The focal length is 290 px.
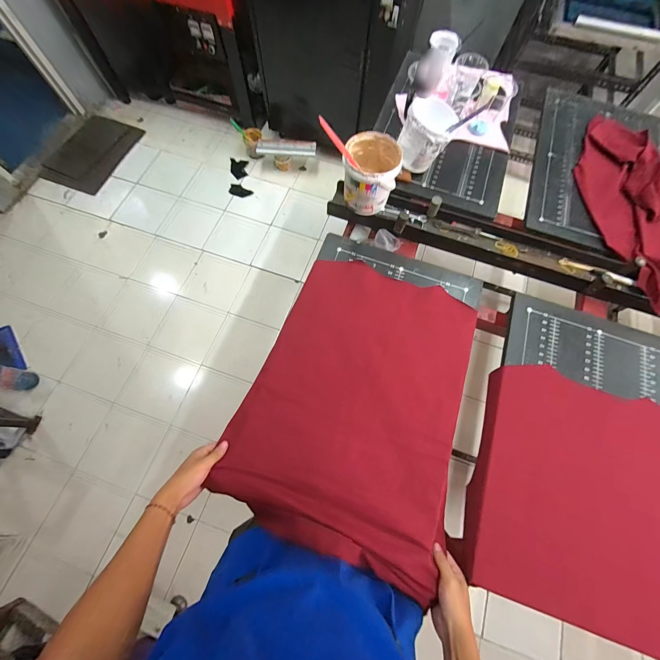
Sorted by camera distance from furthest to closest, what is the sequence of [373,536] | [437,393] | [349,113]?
[349,113] > [437,393] > [373,536]

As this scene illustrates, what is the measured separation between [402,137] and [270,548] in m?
0.97

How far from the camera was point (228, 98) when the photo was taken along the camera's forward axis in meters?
2.15

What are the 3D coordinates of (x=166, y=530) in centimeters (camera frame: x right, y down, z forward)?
(-26.6, 32.5, 47.5)

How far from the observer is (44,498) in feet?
4.64

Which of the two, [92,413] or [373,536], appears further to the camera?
[92,413]

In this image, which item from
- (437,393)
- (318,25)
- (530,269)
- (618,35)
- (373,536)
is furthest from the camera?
(318,25)

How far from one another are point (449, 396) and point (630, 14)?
203.5 centimetres

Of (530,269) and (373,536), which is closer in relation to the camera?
(373,536)

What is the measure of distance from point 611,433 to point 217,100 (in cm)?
289.2

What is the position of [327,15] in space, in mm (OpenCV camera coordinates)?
(-17, -1815, 1683)

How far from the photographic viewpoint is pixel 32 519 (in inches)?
54.88

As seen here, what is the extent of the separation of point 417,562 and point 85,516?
149.9 cm

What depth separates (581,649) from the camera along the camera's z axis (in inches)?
48.33

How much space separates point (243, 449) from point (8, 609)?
159.2cm

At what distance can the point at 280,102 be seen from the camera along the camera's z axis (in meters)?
1.94

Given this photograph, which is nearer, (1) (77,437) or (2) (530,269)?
(2) (530,269)

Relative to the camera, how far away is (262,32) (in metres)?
1.58

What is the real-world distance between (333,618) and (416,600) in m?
0.28

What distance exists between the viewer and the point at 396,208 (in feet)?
2.52

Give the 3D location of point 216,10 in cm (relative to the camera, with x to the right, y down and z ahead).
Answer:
(-58.5, -164.3, 150.5)

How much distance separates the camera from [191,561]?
4.273 feet

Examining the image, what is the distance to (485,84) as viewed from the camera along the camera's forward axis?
0.85 m
